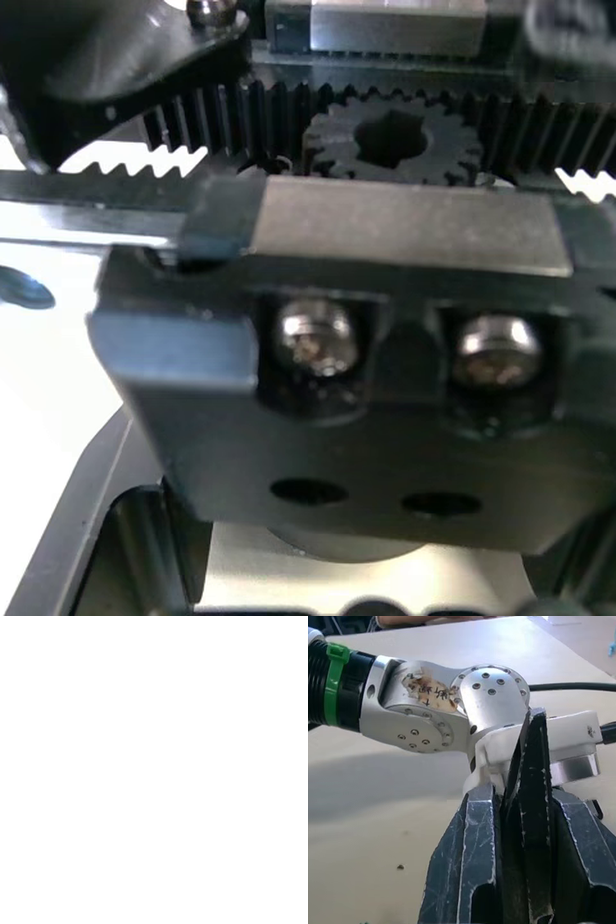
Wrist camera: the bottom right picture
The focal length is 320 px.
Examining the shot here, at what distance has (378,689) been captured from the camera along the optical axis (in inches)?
8.39

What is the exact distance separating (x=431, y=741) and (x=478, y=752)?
0.083 m

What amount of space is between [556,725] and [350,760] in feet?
0.691

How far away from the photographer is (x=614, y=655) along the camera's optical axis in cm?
42.4

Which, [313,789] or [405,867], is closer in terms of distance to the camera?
[405,867]

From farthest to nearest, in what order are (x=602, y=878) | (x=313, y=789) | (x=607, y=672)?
(x=607, y=672)
(x=313, y=789)
(x=602, y=878)

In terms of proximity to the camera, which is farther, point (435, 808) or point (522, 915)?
point (435, 808)

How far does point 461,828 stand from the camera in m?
0.071

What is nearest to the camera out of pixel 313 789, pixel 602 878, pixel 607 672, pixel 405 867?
pixel 602 878

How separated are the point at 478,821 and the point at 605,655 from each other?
44.7 cm

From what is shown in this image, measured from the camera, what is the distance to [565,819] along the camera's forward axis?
0.231ft

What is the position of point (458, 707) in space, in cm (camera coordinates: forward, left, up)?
(21.8, 0.2, 4.3)

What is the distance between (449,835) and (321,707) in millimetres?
184

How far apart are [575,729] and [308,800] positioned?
213 millimetres

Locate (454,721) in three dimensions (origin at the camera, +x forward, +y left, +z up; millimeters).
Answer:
(217, 5, 33)

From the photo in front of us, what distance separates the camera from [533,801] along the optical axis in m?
0.071

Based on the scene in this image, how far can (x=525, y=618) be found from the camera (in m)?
0.593

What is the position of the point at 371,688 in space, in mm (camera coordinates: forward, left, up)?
(216, 59, 54)

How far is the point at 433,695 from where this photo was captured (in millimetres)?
218

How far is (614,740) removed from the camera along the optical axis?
0.455 ft

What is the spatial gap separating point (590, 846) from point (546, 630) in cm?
54.8

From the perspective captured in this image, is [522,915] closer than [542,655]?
Yes

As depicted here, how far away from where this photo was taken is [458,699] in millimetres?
219
